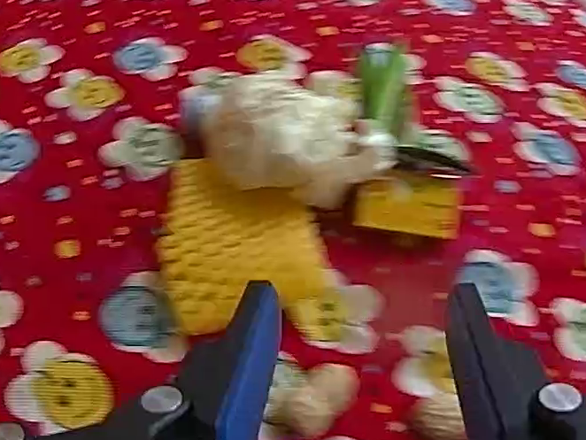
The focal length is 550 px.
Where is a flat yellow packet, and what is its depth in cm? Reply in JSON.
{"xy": [406, 206], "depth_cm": 22.8}
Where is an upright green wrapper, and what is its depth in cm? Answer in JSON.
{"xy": [385, 95], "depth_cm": 23.4}
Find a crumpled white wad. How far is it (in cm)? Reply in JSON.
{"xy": [278, 137], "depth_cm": 19.8}
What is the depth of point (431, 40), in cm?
36.6
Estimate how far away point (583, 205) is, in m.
0.28
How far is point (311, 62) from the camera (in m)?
0.32
